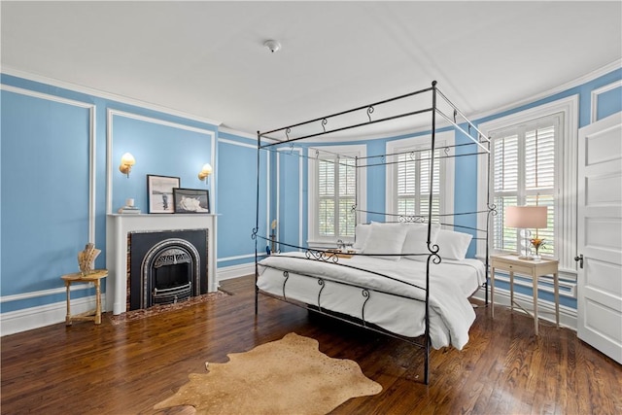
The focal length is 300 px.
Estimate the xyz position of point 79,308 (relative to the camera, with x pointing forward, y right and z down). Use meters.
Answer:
(3.54, -2.74, 1.20)

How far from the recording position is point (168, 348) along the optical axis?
277cm

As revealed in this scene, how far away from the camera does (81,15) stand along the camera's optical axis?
2.21 m

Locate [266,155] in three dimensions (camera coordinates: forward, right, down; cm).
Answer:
(613, -91, -107)

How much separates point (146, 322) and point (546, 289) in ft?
15.3

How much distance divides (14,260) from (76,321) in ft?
2.94

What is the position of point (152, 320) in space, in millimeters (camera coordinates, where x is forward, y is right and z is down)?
(3455, -1833, 1301)

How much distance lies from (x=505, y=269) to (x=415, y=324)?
187 centimetres

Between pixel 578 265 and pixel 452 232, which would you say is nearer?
pixel 578 265

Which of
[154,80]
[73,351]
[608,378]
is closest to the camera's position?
[608,378]

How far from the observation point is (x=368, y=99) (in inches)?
152

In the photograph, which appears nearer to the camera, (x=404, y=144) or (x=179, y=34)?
(x=179, y=34)

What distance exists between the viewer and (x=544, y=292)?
140 inches

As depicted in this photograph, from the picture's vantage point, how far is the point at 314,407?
6.40 ft

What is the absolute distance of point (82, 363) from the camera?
8.16 feet

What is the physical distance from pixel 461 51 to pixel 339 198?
3572 mm

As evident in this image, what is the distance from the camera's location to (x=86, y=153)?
3598 mm

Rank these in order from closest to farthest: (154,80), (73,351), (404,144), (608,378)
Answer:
(608,378)
(73,351)
(154,80)
(404,144)

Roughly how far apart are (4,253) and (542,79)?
5946 mm

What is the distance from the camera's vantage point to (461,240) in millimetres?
3793

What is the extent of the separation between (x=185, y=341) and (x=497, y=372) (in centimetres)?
276

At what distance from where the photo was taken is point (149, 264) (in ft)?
12.8

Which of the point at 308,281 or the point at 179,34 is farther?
the point at 308,281
